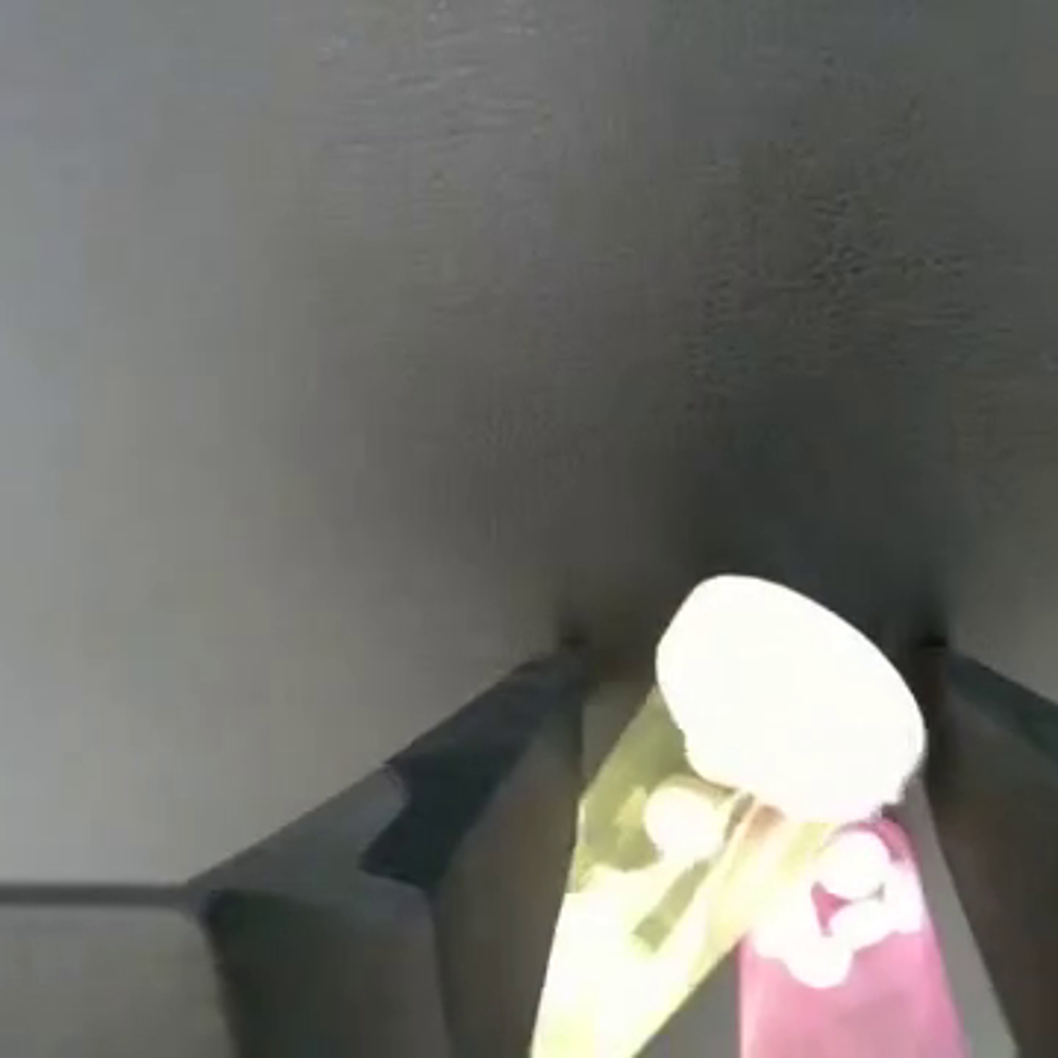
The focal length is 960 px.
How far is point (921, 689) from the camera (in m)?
0.105
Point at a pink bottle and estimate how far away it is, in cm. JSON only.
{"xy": [844, 997], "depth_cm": 9.0}
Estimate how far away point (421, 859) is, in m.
0.062
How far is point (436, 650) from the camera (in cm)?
11.4
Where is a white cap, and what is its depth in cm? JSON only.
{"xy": [794, 709], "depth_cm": 9.5}
